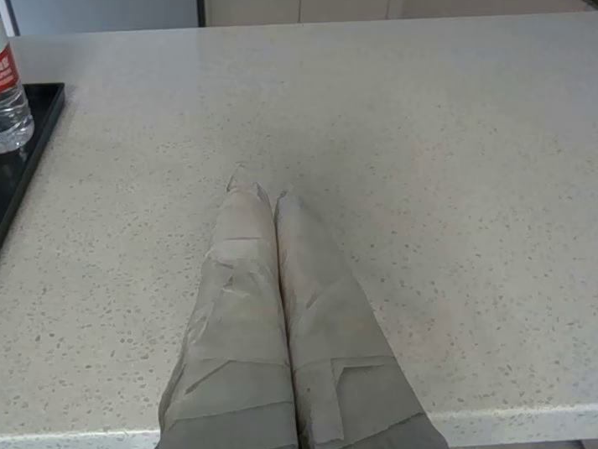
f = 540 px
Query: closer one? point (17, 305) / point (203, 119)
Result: point (17, 305)
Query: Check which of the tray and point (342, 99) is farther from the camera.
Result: point (342, 99)
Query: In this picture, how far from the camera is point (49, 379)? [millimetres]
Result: 299 mm
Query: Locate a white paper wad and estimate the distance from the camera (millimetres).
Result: I'd need a view that shows the white paper wad, and this one doesn't.
